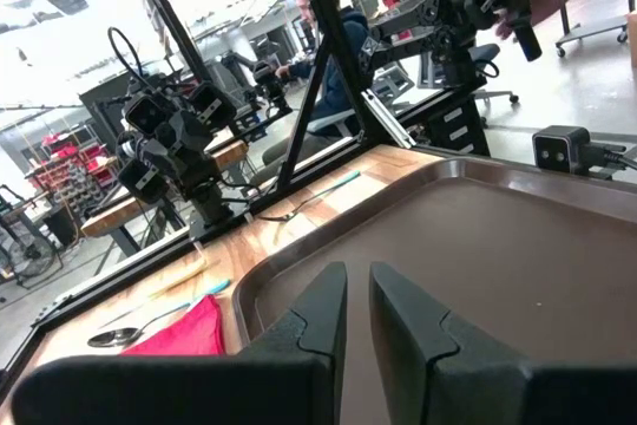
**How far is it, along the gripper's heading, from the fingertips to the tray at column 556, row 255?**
The tray at column 556, row 255 is 0.191 m ahead.

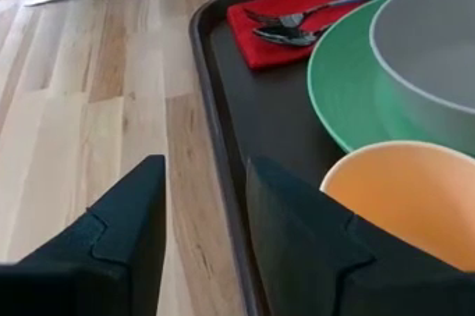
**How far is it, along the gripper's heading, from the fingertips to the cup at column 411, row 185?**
The cup at column 411, row 185 is 0.115 m ahead.

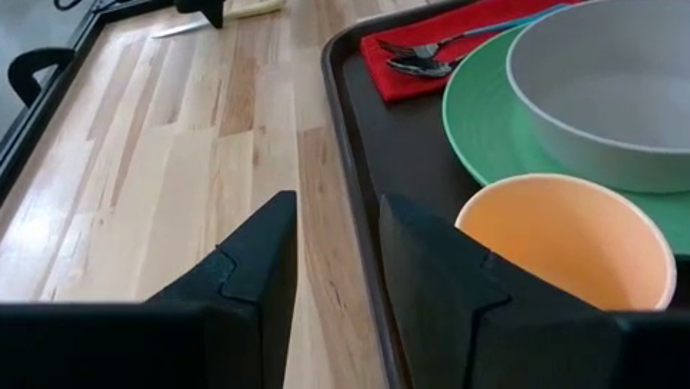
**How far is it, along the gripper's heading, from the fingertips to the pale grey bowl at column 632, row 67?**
The pale grey bowl at column 632, row 67 is 0.269 m ahead.

